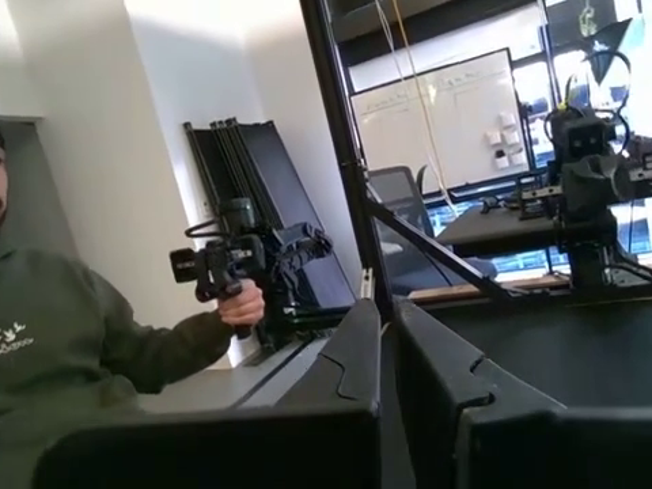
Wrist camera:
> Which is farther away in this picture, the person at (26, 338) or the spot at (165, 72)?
spot at (165, 72)
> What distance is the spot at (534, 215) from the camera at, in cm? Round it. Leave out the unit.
115
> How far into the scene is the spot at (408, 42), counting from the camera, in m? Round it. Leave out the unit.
3.18
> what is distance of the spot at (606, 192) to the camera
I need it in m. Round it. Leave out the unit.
0.51
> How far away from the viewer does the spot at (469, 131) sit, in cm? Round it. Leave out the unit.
314
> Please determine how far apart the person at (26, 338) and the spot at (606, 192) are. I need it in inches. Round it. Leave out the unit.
30
